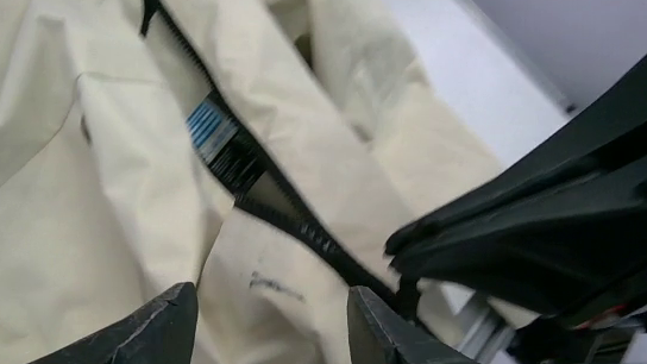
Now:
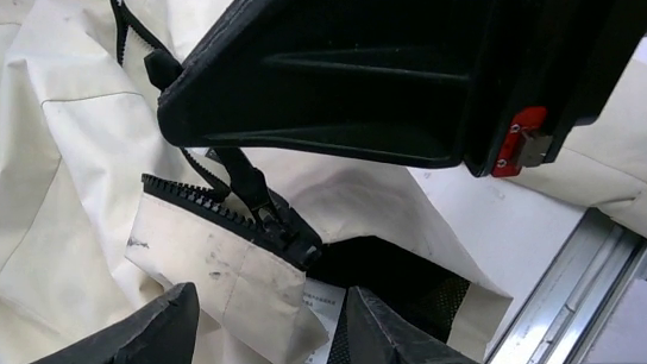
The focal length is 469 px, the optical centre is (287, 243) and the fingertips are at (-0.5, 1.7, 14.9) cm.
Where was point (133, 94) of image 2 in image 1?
[166, 89]
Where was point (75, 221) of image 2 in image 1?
[55, 202]
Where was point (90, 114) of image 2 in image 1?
[129, 100]
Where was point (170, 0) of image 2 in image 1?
[221, 12]
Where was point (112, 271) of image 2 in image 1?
[148, 267]
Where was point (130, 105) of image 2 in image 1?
[164, 99]
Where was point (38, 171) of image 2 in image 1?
[27, 139]
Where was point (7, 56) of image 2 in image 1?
[37, 7]
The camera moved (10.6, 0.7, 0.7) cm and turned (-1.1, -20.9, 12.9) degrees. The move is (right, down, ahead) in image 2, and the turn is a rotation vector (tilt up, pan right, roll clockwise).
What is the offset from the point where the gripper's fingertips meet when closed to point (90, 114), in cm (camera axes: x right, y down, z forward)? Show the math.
Same point in image 1: (129, 100)
Lens distortion: small
Without the rotation = (129, 100) rotated by (1.1, 20.9, -12.9) degrees = (277, 117)
Parallax in x = 277 - 90 = 187 px
Pixels from centre = 277 - 287 = -10 px
Depth = (focal length × move right - pixels from centre × move ahead) / parallax = (469 × 10.6 - (-10) × 0.7) / 187 = (4971.4 - (-7)) / 187 = 4978.4 / 187 = 26.6 cm
Right of the camera = (x - centre x) × depth / focal length = (90 - 287) × 26.6 / 469 = -11.2 cm
Down from the camera = (y - centre y) × depth / focal length = (114 - 243) × 26.6 / 469 = -7.3 cm
From the fingertips = (right, down, depth) - fingertips = (-11.2, -7.3, 26.6) - (-0.5, 1.7, 14.9) = (-10.7, -9.0, 11.7) cm
Between the fingers? no
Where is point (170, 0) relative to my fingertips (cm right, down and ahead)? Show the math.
Same point in image 1: (221, 12)
Lens distortion: small
Without the rotation = (221, 12) rotated by (1.1, 20.9, -12.9) degrees = (341, 3)
Parallax in x = 341 - 170 = 171 px
Pixels from centre = 341 - 287 = 54 px
Depth = (focal length × move right - pixels from centre × move ahead) / parallax = (469 × 10.6 - 54 × 0.7) / 171 = (4971.4 - 37.8) / 171 = 4933.6 / 171 = 28.9 cm
Right of the camera ≈ -7.2 cm
Down from the camera ≈ -15.2 cm
From the fingertips = (right, down, depth) - fingertips = (-7.2, -15.2, 28.9) - (-0.5, 1.7, 14.9) = (-6.7, -16.9, 14.0) cm
Between the fingers? no
